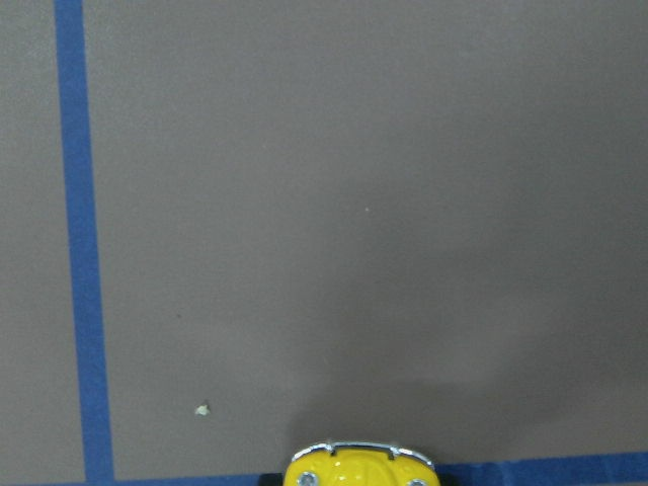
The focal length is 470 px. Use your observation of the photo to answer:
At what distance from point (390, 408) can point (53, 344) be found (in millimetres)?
120

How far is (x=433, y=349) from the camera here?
16.2cm

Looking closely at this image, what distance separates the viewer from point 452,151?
0.16m

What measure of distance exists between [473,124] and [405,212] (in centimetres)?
3.8

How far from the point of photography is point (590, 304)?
160 millimetres

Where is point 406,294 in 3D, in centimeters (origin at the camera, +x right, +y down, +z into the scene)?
(2.9, 1.7, 16.2)

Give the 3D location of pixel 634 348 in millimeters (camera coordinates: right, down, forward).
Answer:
(106, 35, 160)

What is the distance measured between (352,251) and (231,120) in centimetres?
6.3

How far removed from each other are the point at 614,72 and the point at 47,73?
199mm

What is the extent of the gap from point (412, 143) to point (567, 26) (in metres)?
0.07

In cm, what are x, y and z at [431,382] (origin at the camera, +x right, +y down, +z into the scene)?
(3.7, 4.7, 16.2)

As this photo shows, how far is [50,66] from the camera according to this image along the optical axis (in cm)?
16.8

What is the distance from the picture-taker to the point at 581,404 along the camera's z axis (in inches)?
6.30

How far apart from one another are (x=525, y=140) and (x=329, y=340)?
0.10 meters

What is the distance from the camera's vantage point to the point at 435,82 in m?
0.16

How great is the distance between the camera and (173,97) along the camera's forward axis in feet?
0.55

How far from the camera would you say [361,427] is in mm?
162

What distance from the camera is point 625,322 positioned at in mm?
160
